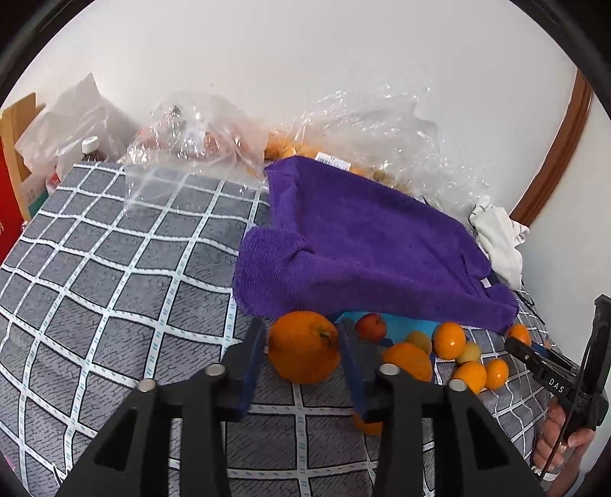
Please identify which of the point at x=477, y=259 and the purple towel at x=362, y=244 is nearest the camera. purple towel at x=362, y=244
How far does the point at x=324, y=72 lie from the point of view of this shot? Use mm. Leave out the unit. 308
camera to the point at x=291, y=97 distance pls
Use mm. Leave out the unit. 343
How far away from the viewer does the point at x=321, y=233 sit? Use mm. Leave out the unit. 238
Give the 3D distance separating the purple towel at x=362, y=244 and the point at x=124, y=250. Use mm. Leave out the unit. 233
